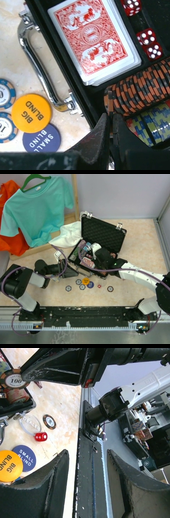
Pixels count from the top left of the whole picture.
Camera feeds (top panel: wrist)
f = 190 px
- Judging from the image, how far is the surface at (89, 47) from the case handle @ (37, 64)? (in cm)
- 7.2 centimeters
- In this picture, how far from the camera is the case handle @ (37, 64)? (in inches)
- 9.4 inches
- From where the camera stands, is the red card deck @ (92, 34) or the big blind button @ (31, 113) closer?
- The red card deck
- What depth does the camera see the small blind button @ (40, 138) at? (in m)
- 0.248 meters
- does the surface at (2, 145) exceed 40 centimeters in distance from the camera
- No
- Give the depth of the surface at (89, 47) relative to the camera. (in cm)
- 20.8 centimeters
